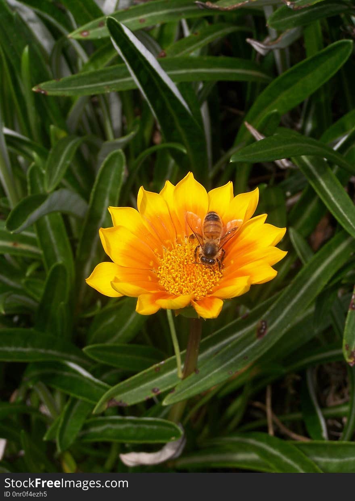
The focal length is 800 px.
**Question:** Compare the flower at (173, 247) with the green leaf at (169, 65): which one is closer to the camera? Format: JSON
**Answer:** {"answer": "flower"}

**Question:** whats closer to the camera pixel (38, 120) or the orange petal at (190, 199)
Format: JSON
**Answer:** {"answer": "orange petal at (190, 199)"}

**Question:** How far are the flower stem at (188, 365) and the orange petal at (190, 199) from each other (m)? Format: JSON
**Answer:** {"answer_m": 0.046}

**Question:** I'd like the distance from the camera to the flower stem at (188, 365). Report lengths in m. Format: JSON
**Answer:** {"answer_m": 0.220}

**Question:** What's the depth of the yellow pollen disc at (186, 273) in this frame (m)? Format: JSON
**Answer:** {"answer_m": 0.218}

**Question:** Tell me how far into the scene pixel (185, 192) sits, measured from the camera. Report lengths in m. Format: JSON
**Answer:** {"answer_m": 0.219}

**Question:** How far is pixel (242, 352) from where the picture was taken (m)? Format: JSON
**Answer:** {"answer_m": 0.240}

